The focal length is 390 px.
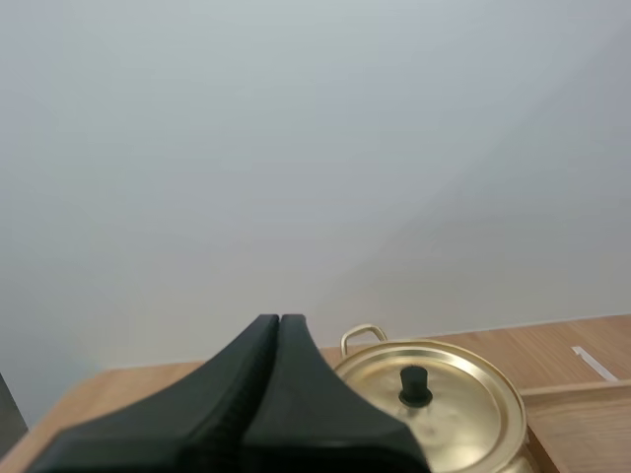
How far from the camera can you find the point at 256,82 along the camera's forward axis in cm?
42.4

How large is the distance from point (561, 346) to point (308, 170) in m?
0.387

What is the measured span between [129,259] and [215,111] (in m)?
0.223

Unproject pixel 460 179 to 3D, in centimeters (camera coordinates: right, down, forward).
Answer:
(16.9, -6.8, 46.7)

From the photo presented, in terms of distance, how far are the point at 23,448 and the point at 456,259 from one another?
0.553 meters

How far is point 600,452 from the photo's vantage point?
327mm

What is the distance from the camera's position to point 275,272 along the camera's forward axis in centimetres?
50.3

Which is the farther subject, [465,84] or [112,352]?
[112,352]

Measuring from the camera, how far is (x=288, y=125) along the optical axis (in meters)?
0.442

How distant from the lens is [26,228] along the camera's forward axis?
47.8cm

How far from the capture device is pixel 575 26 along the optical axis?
41.3cm

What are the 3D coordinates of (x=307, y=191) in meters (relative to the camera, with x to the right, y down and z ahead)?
(-0.019, -0.054, 0.469)

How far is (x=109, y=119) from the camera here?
0.435 meters

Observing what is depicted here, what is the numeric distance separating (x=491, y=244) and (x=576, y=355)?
16.4 centimetres

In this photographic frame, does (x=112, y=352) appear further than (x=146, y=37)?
Yes

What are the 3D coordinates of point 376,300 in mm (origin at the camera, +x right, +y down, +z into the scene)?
(72, 87, 518)

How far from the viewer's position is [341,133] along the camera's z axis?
0.447 metres

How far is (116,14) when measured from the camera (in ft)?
1.292

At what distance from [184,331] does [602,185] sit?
1.893ft

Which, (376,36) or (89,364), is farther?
(89,364)

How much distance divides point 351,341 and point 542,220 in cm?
29.8
